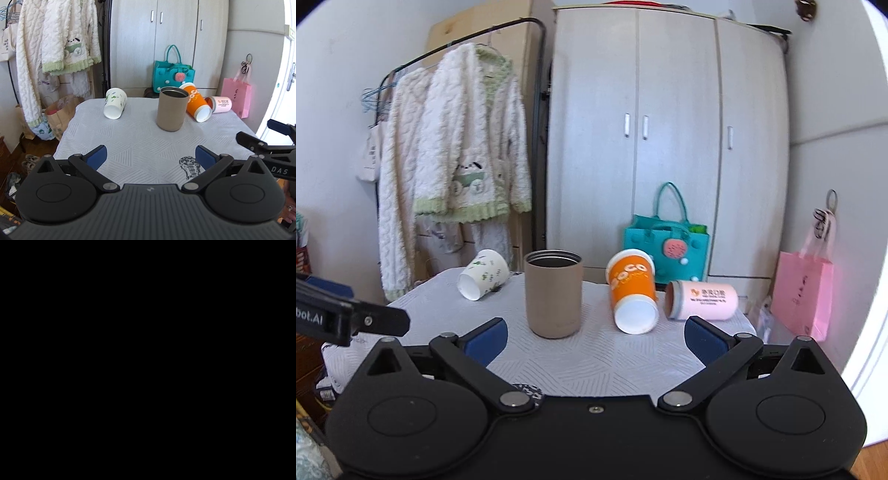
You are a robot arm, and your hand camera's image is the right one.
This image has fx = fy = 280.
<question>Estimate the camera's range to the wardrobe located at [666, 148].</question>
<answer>Approximately 39.9 in.</answer>
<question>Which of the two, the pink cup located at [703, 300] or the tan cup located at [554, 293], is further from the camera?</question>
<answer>Looks like the pink cup.</answer>
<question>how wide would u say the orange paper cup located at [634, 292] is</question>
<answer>2.7 in, roughly.</answer>
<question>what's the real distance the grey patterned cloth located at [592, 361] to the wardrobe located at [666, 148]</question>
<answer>I get 37.2 in.</answer>
